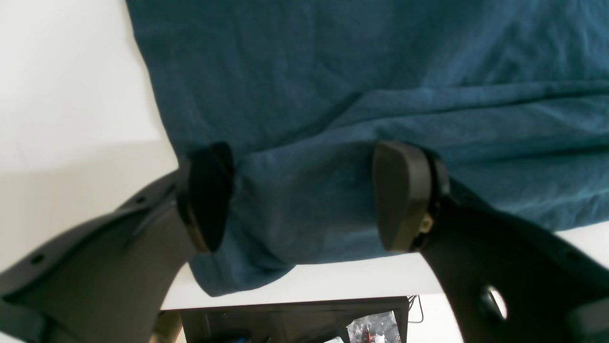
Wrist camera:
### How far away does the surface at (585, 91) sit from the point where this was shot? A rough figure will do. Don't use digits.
five inches

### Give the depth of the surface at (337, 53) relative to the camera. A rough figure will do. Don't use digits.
five inches

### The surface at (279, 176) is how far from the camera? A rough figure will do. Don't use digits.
four inches

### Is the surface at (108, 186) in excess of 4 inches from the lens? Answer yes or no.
yes

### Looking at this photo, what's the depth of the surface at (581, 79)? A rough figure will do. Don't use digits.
four inches

